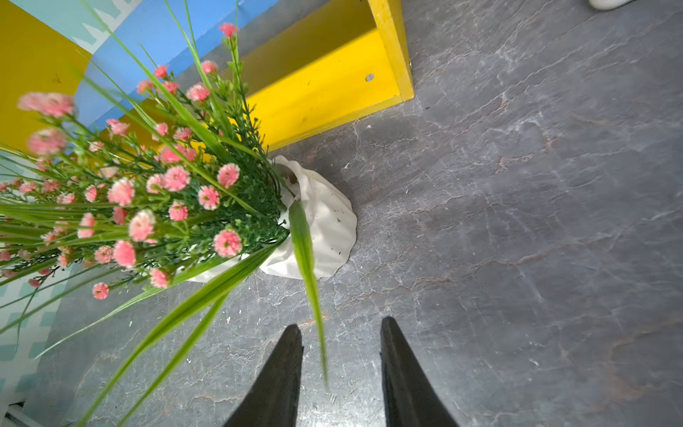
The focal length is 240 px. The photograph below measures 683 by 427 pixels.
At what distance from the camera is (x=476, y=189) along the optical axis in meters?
0.19

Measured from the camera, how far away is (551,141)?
17.7cm

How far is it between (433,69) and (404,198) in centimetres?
13.1

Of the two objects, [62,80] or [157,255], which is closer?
[157,255]

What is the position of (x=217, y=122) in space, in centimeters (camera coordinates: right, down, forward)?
(-6.2, -4.2, 12.7)

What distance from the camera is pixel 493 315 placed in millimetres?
165

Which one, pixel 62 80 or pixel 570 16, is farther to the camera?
pixel 62 80

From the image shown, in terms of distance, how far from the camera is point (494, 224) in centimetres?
17.9

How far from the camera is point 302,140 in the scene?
0.31 metres

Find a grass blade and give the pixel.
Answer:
[308,280]

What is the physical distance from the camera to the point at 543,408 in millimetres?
141

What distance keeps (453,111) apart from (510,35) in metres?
0.08

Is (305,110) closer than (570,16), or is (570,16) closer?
(570,16)

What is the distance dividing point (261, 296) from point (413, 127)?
231mm

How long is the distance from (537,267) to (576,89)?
13.0 cm

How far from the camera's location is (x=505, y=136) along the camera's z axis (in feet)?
0.63

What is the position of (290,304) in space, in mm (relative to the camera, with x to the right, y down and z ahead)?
(-46, 93, 245)

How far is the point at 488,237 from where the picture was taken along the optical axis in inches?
7.05
